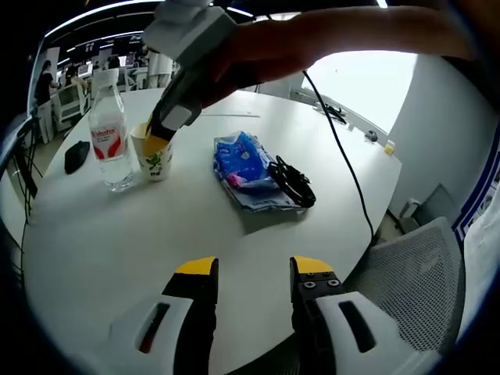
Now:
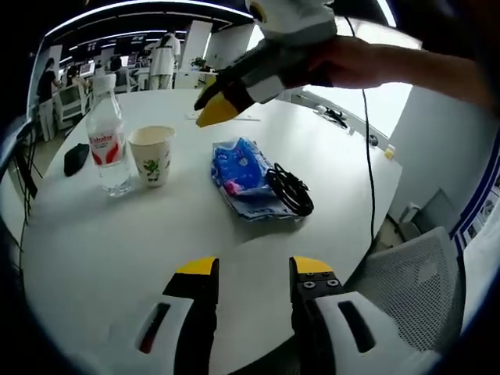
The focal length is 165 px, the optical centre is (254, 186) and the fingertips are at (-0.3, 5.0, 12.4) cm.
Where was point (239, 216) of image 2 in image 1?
[242, 208]
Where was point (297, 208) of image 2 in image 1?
[300, 199]
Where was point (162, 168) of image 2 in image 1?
[164, 162]
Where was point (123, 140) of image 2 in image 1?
[126, 133]
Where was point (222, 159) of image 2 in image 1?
[223, 153]
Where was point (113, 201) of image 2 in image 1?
[115, 197]
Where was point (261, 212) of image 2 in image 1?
[264, 203]
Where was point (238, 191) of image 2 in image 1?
[241, 183]
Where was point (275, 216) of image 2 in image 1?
[278, 208]
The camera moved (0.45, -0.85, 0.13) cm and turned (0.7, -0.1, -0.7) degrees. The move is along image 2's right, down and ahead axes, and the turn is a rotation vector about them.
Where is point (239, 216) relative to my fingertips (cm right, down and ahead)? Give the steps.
Same point in image 1: (242, 208)
Lens distortion: small
Without the rotation = (242, 208) rotated by (-0.7, 0.1, 0.7) degrees = (242, 210)
Parallax in y = 210 − 216 = -6 px, too small to triangulate
Depth by eye ≈ 22.0 cm
Right of the camera ≈ -2.0 cm
Down from the camera ≈ 4.2 cm
Offset = (right, down, depth) − fingertips = (-2.0, 4.2, 22.0) − (-0.3, 5.0, 12.4) = (-1.7, -0.8, 9.6) cm
Between the fingers? no
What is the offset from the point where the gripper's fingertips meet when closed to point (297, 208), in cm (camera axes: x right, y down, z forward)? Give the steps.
Same point in image 1: (300, 199)
Lens distortion: small
Without the rotation = (300, 199) rotated by (-0.7, 0.1, 0.7) degrees = (300, 202)
Parallax in y = 202 − 208 = -6 px, too small to triangulate
Depth by eye ≈ 23.8 cm
Right of the camera ≈ 6.4 cm
Down from the camera ≈ 3.3 cm
Offset = (right, down, depth) − fingertips = (6.4, 3.3, 23.8) − (-0.3, 5.0, 12.4) = (6.7, -1.7, 11.4) cm
Between the fingers? no
